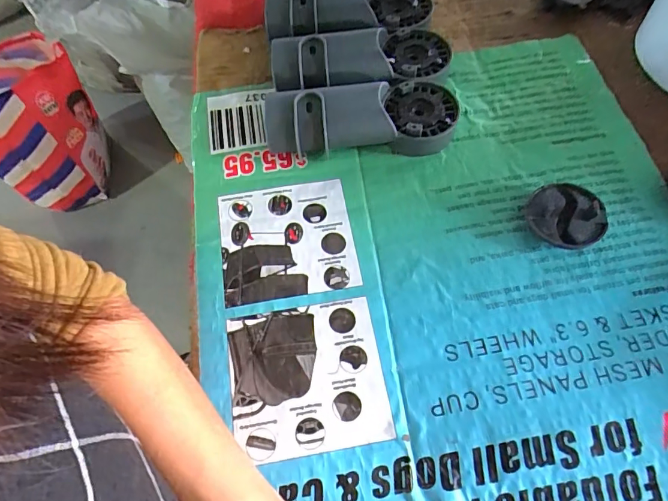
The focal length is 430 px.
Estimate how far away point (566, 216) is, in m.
0.32
